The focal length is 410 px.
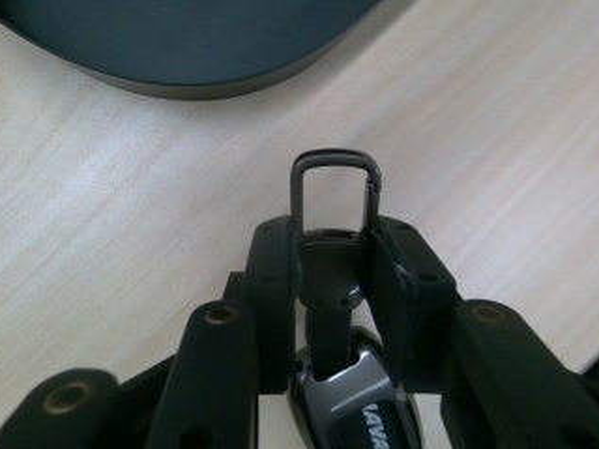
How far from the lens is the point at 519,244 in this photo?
0.172 metres

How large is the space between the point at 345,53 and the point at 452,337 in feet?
0.369

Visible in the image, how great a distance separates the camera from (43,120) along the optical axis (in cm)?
13.4

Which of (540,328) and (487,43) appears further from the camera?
(540,328)

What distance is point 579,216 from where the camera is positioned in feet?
0.574

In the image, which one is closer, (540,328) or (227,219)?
(227,219)

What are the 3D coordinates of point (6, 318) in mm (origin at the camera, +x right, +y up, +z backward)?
(-104, -33, -141)

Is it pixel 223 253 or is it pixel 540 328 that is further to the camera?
pixel 540 328

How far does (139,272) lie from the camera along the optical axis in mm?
147

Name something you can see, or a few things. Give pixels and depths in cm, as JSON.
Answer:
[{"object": "car key fob", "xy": [345, 397], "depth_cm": 10.4}]

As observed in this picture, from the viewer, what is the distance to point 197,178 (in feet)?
0.478

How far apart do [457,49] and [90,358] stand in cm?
18.1

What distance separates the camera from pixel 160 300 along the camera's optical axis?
150mm

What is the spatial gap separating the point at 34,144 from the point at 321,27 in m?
0.107

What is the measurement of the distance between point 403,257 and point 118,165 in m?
0.105

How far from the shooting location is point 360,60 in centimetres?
15.0

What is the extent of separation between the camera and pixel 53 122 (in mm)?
135

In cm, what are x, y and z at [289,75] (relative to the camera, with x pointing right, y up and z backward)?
(-0.4, 5.2, -14.1)
